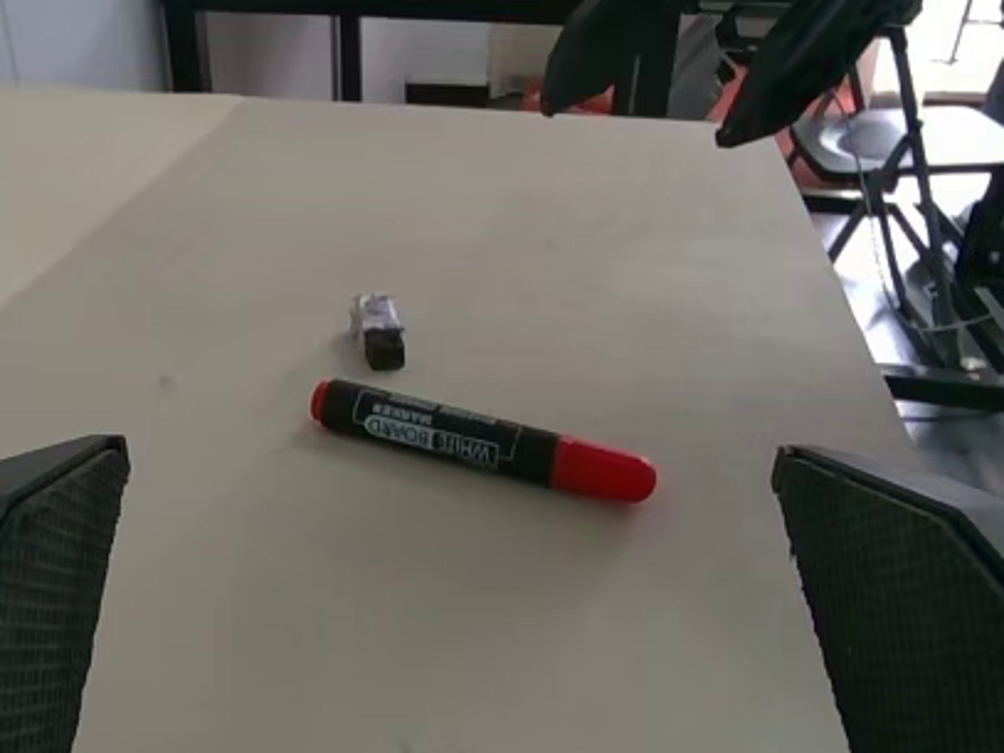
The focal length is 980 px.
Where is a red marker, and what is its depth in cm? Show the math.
Position in the image: (539, 457)
Edges: (311, 399), (656, 487)
Size in pixels = √((656 − 311)² + (487 − 399)²) = 356 px
True size ≈ 12.2 cm
Distance = focal length × true size / size in pixels = 980 × 12.2 / 356 = 33.6 cm
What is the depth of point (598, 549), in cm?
29.8
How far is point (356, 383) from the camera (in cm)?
38.1
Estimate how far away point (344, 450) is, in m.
0.34
